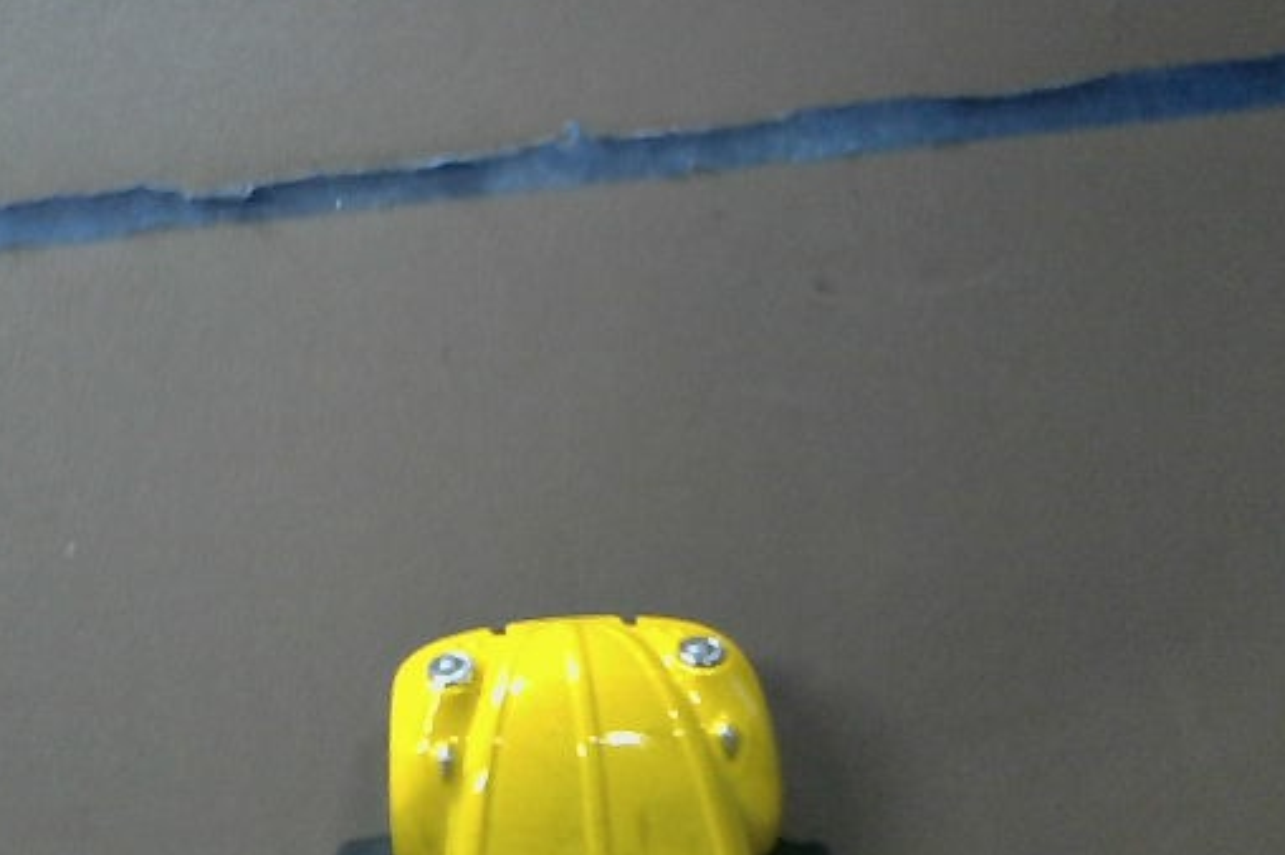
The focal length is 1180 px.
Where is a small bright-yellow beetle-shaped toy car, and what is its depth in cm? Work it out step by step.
Position in the image: (562, 744)
Edges: (390, 747), (775, 747)
Size in pixels = 775 - 390 = 385 px
Physical size: about 4.5 cm
Distance = focal length * physical size / size in pixels = 1180 * 4.5 / 385 = 13.8 cm
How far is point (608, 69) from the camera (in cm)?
20.4
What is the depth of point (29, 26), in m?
0.213
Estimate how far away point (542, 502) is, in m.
0.180
